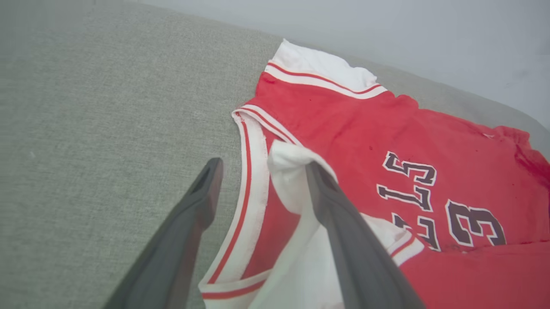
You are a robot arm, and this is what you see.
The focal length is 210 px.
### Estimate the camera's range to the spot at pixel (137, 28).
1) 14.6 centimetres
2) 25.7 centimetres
2

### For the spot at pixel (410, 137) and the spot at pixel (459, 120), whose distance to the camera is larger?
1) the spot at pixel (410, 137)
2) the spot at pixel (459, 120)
2

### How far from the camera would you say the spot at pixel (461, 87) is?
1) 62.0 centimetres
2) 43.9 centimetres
1

